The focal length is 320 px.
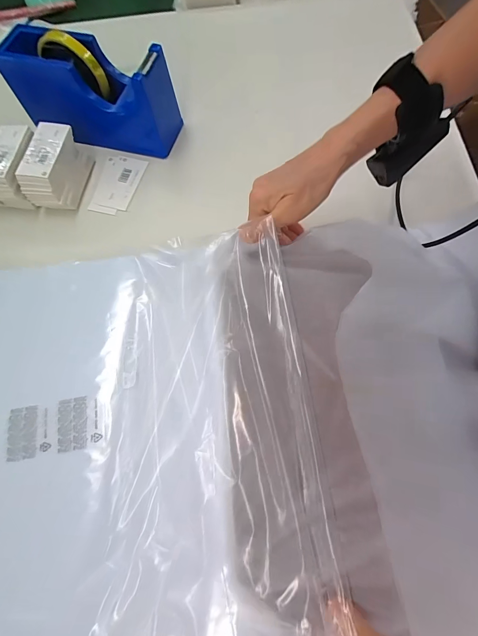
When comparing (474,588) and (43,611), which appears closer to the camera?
(474,588)

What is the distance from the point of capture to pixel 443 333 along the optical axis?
30.1 centimetres

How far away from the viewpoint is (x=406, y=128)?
274 mm

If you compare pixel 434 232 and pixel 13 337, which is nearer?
pixel 13 337

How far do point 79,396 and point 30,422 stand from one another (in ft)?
0.167

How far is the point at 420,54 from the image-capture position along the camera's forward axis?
241 millimetres

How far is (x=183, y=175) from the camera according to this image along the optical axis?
1.476 feet

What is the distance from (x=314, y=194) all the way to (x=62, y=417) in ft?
1.045

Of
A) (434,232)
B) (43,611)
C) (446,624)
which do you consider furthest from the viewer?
(434,232)

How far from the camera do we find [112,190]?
420 millimetres

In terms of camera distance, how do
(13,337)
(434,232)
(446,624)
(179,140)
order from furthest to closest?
(179,140)
(434,232)
(13,337)
(446,624)

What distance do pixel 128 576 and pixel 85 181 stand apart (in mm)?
441

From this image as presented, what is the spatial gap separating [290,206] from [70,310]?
0.257 meters

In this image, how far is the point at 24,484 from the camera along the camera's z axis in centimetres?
29.1

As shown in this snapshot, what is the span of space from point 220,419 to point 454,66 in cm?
32.0

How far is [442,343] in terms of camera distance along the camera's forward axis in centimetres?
29.7

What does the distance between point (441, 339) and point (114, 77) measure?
1.621ft

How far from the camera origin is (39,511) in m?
0.283

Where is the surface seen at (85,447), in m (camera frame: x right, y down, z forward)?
(-0.145, 0.123, 0.299)

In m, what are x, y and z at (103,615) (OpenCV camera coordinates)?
(-0.108, 0.237, 0.251)

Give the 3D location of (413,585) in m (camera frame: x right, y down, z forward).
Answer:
(0.115, 0.178, 0.209)

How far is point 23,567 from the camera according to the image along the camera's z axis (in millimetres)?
267
